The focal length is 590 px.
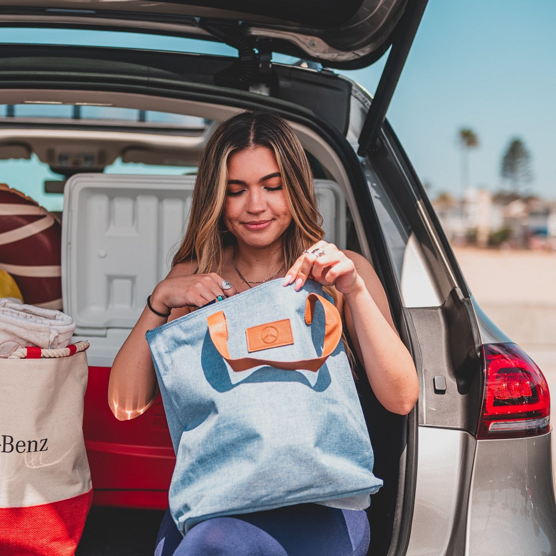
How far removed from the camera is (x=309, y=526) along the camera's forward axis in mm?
1185

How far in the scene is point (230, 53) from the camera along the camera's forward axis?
74.1 inches

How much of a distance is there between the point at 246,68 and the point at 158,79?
0.93ft

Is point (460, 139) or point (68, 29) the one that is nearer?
point (68, 29)

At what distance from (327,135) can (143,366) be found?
876 millimetres

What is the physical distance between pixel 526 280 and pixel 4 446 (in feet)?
87.4

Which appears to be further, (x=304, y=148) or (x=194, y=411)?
(x=304, y=148)

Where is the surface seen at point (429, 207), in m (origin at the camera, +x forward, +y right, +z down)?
(1.57, 0.41, -0.19)

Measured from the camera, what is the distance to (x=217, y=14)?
174 cm

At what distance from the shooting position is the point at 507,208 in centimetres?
6650

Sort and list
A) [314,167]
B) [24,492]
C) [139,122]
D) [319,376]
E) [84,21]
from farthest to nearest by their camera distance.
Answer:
[139,122] > [314,167] > [84,21] > [24,492] > [319,376]

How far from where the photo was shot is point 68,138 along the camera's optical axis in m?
3.18

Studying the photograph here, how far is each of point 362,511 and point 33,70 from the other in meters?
1.48

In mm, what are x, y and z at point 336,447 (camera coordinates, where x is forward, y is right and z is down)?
(1116, 110, 323)

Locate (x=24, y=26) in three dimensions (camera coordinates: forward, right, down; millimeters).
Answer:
(1831, -791, -784)

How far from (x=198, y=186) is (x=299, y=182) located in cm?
27

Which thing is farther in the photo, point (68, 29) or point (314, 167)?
point (314, 167)

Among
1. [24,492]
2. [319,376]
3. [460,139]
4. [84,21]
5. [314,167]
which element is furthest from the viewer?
[460,139]

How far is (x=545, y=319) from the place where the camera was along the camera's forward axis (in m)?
9.71

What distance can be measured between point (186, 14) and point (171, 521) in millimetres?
1410

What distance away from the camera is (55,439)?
1394 mm

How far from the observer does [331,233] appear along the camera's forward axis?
2.03m

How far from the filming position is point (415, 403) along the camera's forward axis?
129 centimetres
